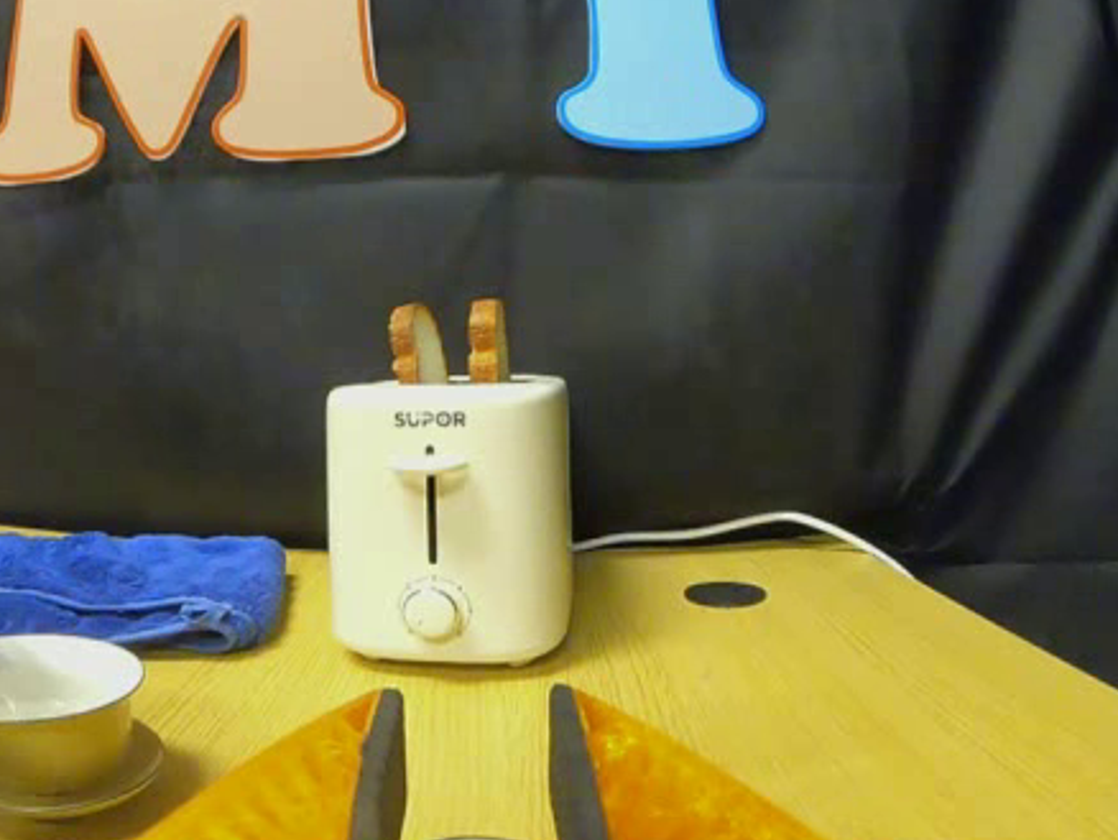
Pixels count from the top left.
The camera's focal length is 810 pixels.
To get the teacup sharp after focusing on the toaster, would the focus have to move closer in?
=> Yes.
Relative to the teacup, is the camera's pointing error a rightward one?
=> Yes.
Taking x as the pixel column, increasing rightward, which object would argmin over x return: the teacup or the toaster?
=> The teacup.
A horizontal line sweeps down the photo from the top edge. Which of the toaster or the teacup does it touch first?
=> The toaster.
